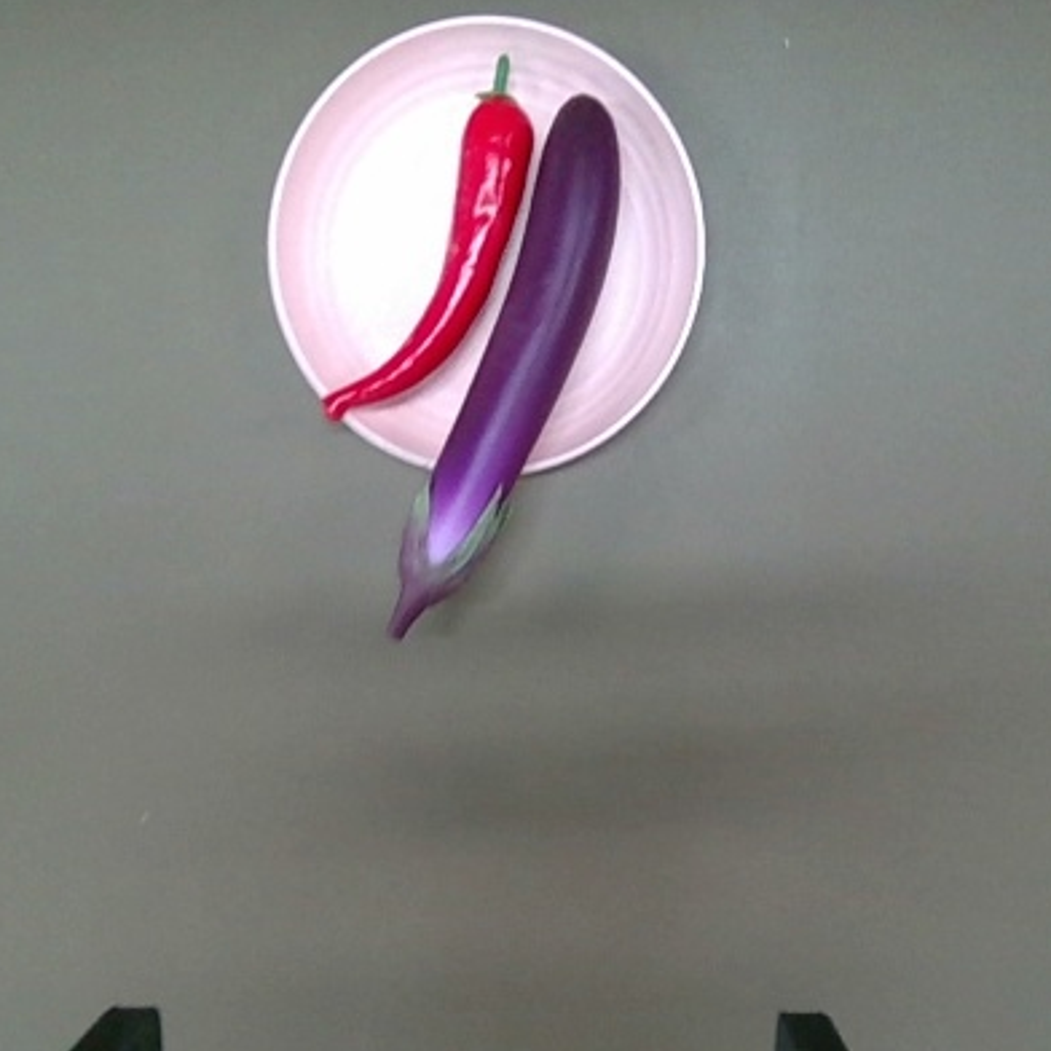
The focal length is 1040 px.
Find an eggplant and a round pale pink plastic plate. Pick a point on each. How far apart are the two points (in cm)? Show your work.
Eggplant: at (534, 344), depth ≈ 44.1 cm
Round pale pink plastic plate: at (360, 213), depth ≈ 48.5 cm
Difference in the image plane ≈ 11.1 cm
Depth difference = 48.5 − 44.1 = 4.4 cm
Total distance = √(difference in the image plane² + depth difference²) = √(11.1² + 4.4²) = 11.9 cm
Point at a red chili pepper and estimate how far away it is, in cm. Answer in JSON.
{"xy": [497, 130], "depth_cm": 45.0}
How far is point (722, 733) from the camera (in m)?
0.530
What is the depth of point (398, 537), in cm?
52.1
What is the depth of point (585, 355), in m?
0.487
